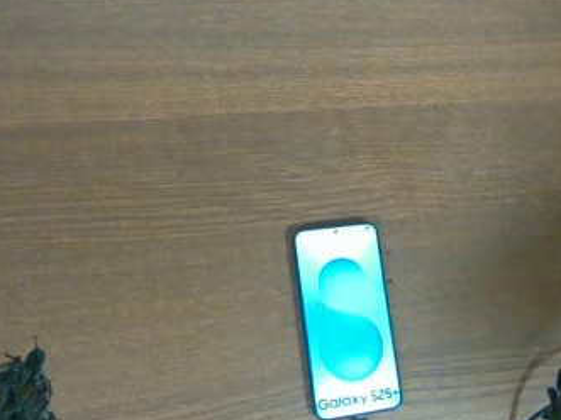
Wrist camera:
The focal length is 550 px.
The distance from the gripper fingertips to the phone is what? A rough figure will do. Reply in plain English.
Roughly 38 centimeters.
